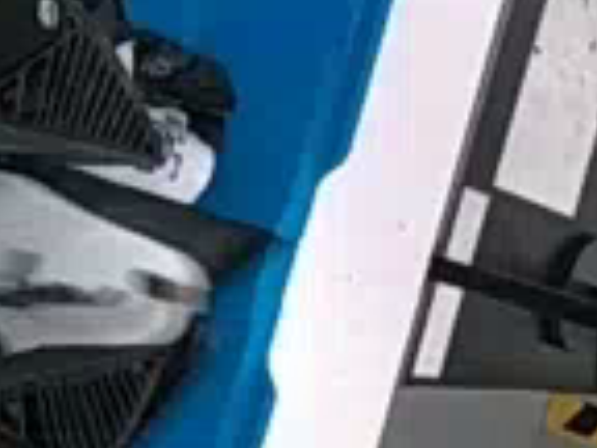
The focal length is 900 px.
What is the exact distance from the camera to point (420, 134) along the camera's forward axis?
1.574 ft

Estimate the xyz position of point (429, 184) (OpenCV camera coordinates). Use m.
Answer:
(0.073, -0.022, 0.493)

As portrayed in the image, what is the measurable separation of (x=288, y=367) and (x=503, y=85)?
1.508 meters

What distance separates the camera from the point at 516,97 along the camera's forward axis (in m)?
1.886

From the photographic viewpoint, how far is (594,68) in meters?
2.088

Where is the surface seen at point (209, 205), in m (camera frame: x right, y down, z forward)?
(-0.031, -0.007, 0.343)

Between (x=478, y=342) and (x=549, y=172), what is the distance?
0.431 m

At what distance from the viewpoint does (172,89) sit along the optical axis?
1.057 feet

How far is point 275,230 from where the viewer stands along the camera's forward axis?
0.324 meters

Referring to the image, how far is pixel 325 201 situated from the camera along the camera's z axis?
1.430 feet

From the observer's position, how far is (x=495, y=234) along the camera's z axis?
194.9 centimetres

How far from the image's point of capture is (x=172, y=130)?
312mm

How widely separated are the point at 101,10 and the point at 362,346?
0.837ft

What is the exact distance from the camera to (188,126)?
0.321m

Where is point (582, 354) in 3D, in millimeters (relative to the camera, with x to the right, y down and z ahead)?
(793, 365, 2421)
